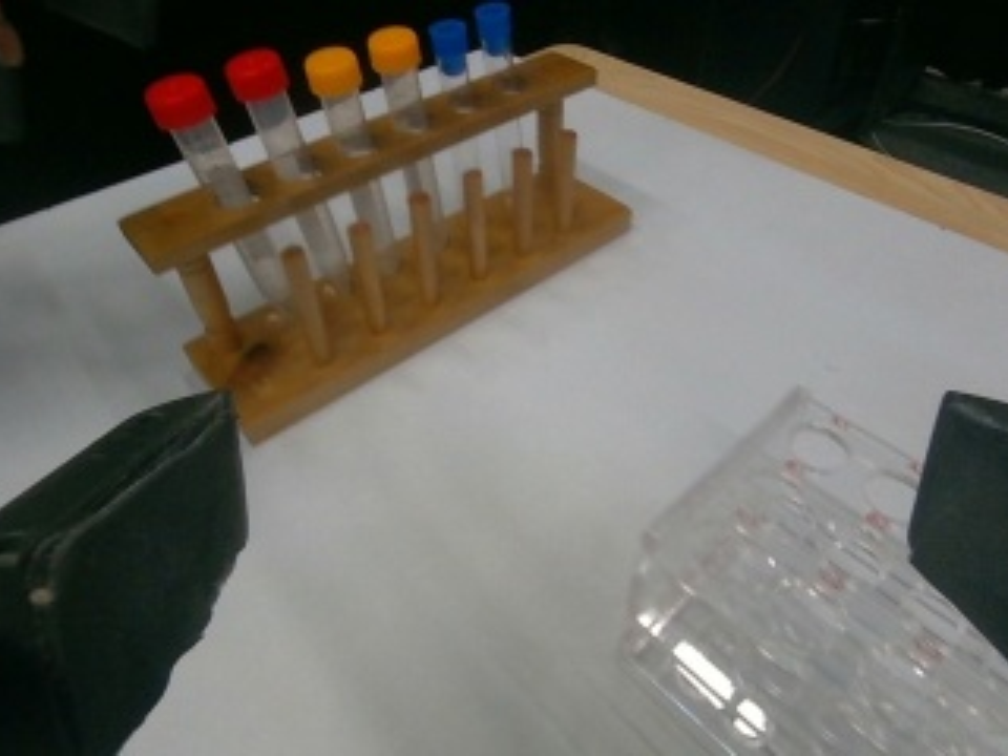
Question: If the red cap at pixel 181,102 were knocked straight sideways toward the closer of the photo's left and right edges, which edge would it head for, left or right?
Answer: Left.

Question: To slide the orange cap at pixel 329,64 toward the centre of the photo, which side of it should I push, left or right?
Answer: Left.

